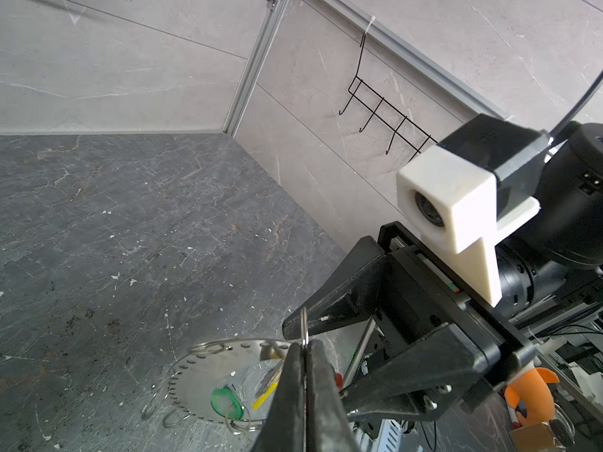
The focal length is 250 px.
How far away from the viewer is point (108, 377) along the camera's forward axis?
12.57 inches

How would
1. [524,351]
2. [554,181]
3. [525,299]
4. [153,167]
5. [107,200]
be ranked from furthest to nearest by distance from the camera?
[153,167] → [107,200] → [525,299] → [554,181] → [524,351]

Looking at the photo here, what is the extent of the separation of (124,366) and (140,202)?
28.6cm

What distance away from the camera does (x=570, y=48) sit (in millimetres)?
458

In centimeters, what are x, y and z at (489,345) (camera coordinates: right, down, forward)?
(8.9, 5.3, 12.0)

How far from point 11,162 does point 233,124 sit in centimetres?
58.2

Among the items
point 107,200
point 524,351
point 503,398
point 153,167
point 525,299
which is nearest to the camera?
point 524,351

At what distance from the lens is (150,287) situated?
0.412 meters

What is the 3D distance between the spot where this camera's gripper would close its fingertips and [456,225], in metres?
0.077

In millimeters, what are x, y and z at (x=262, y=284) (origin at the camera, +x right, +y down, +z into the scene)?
(-79, 112, 528)

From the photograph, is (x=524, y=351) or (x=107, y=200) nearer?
(x=524, y=351)

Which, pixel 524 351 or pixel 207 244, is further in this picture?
pixel 207 244

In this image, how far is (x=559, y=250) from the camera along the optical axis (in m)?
0.146

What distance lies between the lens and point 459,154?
0.098m

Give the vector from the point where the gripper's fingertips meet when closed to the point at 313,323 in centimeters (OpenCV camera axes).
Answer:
(0.6, 1.1, 6.7)

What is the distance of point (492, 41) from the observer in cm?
51.0

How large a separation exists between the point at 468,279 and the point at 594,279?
0.442 feet

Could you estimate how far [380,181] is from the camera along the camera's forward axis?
71.7 centimetres

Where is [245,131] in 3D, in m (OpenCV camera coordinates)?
(-0.200, -0.320, 0.906)

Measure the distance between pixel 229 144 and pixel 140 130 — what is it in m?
0.257

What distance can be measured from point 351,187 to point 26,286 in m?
0.691

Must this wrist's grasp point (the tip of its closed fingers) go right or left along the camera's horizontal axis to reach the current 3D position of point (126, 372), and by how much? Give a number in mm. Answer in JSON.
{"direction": "left", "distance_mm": 221}

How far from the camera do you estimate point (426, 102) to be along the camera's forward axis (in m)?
0.604

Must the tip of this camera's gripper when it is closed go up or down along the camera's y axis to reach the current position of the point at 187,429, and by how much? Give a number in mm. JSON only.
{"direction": "down", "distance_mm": 187}

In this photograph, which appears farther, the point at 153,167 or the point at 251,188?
the point at 251,188

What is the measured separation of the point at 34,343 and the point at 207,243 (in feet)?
0.870

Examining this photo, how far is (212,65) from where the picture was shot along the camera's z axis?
0.697 metres
